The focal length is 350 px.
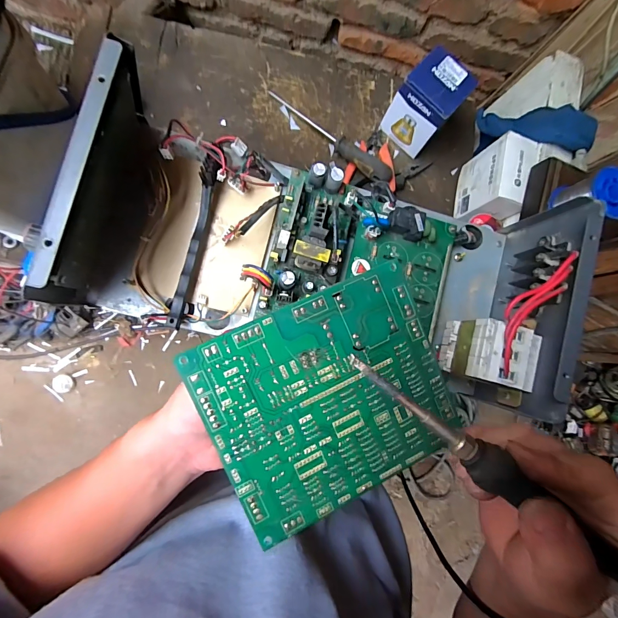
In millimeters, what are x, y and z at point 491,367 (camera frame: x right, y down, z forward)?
(159, 51, 299)

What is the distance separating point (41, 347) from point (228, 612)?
1339 millimetres

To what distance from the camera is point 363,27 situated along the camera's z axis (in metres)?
0.669

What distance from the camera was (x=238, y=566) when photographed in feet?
0.744

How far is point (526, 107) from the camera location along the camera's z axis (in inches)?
21.22

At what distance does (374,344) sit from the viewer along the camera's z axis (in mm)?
212

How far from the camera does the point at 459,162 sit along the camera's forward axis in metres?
0.606

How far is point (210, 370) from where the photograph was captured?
0.183 meters

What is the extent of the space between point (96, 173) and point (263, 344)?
17.2 cm

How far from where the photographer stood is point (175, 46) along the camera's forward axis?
532 millimetres

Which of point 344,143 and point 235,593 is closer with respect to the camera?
point 235,593

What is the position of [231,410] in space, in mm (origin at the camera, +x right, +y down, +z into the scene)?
(-42, 55, 186)

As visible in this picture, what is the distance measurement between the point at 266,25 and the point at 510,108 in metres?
0.494

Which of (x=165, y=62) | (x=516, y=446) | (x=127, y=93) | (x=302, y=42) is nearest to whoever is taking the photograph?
(x=516, y=446)

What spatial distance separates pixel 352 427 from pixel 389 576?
0.751 ft

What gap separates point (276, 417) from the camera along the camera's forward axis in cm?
19.3

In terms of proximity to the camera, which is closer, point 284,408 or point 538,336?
point 284,408

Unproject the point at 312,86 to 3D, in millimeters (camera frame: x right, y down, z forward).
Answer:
(6, -358, 565)

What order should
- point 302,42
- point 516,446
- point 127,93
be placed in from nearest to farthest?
point 516,446, point 127,93, point 302,42

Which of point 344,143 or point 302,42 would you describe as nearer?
point 344,143

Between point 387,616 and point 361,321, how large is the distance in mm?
244

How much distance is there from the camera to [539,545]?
155 mm

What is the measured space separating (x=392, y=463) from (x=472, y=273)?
0.905 ft
